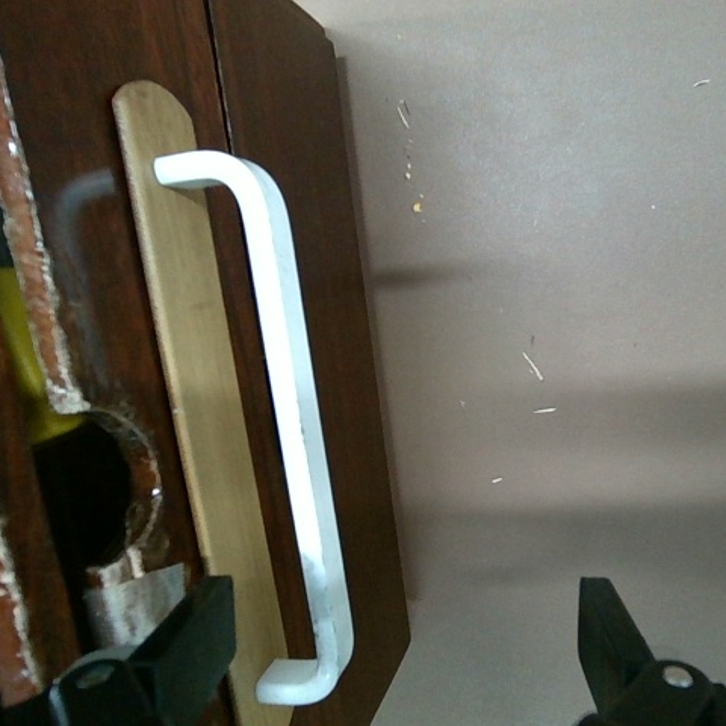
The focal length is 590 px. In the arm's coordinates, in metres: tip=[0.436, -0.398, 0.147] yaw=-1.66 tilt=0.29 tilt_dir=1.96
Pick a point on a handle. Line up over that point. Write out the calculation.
Handle: pixel (291, 681)
Where the gripper would land: (501, 423)
Error right in the image ~ -0.038 m
Error up in the image ~ -0.036 m
Image right, in the arm's axes = (cos(yaw), sin(yaw)) = (cos(-1.66), sin(-1.66)) = (-0.089, -0.996)
Image up, in the arm's axes = (-sin(yaw), cos(yaw)) = (0.996, -0.089)
Move = error right * image right + error up * image up = -0.038 * (-0.089, -0.996) + (-0.036) * (0.996, -0.089) = (-0.032, 0.041) m
Goal = tip + move = (0.436, -0.398) + (-0.032, 0.041) = (0.404, -0.357) m
Distance to move = sqrt((-0.032)**2 + 0.041**2) = 0.052 m
Lined up before the move (within 0.02 m)? 0.052 >= 0.02, so no
